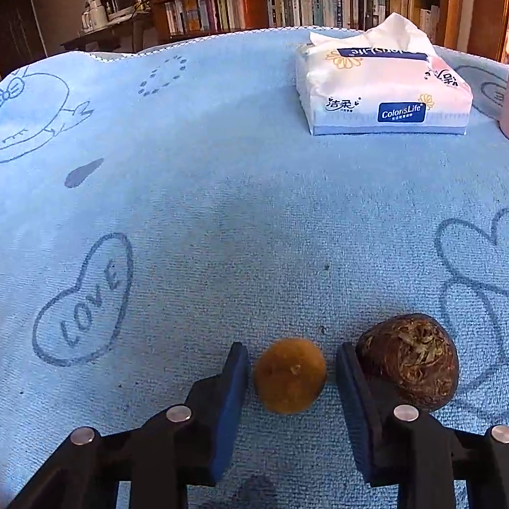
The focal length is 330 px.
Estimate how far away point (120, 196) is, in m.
0.187
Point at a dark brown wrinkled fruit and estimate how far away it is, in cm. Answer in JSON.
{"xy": [408, 362], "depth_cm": 10.3}
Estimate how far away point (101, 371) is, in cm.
12.6
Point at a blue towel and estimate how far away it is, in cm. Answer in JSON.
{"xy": [240, 200], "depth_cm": 17.6}
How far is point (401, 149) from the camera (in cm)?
19.9
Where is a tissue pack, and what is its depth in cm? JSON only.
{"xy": [383, 89], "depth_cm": 18.7}
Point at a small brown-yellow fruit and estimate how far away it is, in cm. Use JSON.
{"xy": [289, 383], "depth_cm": 10.4}
